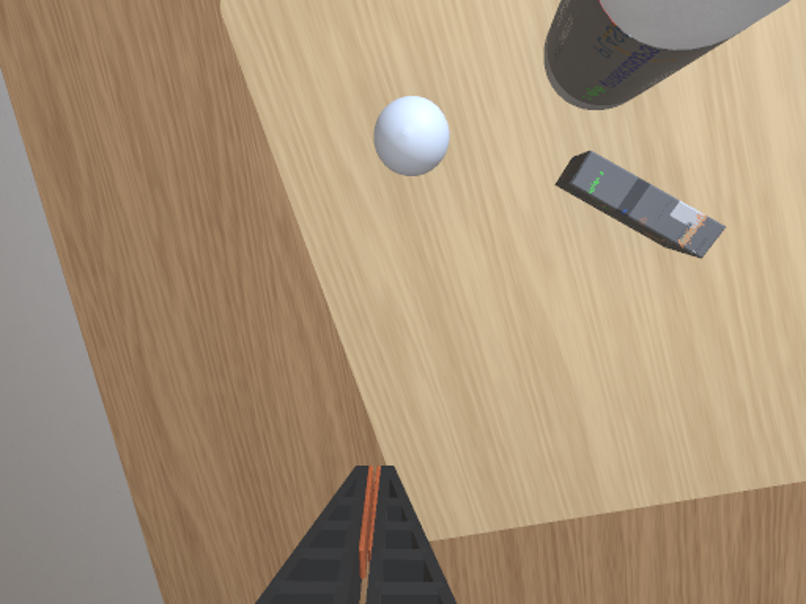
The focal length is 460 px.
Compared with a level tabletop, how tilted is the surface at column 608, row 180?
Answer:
About 0°
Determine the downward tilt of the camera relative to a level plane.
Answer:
About 73°
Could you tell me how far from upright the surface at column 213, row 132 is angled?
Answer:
About 90°
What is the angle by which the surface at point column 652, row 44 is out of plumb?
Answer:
About 0°
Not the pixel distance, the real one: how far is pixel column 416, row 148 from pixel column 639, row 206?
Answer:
About 11cm
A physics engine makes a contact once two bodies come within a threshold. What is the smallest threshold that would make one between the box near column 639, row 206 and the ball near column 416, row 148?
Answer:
About 6cm
